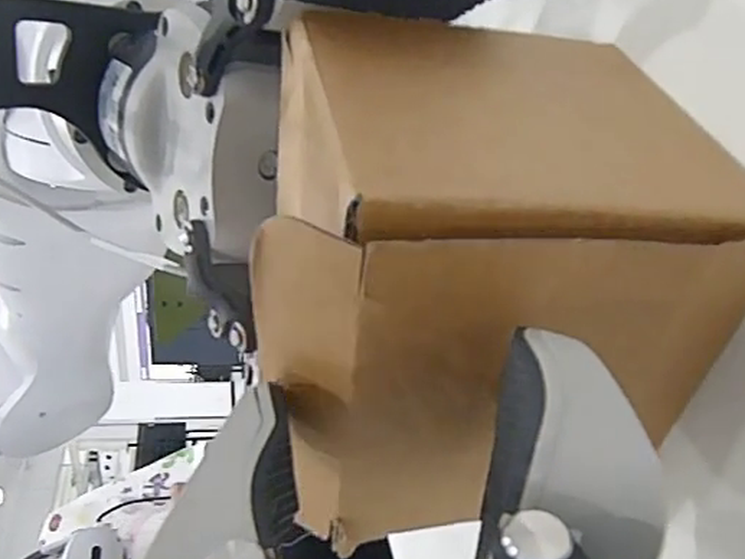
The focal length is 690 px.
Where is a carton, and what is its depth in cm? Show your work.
Position in the image: (518, 131)
Edges: (251, 270), (734, 330)
Span in the image = sqrt((734 - 251)**2 + (330 - 270)**2) = 487 px
Physical span ~ 9.5 cm
Depth = focal length * physical span / span in the image = 690 * 9.5 / 487 = 13.5 cm
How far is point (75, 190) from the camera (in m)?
0.32
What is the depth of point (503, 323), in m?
0.12
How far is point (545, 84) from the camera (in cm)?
14.6
